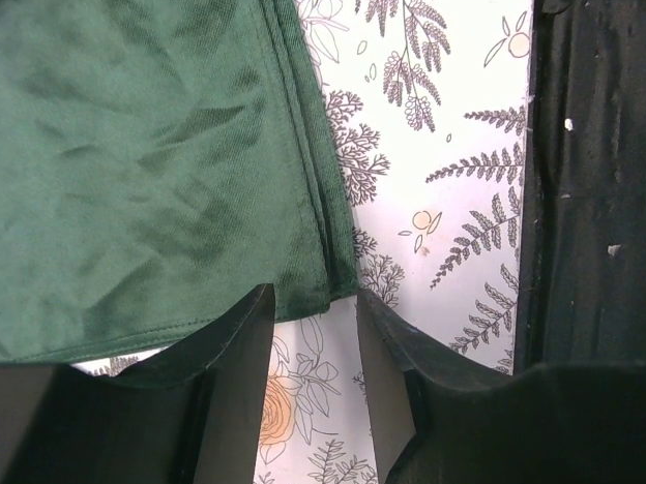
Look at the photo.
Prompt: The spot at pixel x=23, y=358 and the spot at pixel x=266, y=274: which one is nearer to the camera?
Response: The spot at pixel x=266, y=274 is in front.

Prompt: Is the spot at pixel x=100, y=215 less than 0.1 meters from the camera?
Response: Nope

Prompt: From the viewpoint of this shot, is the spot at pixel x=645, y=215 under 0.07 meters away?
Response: Nope

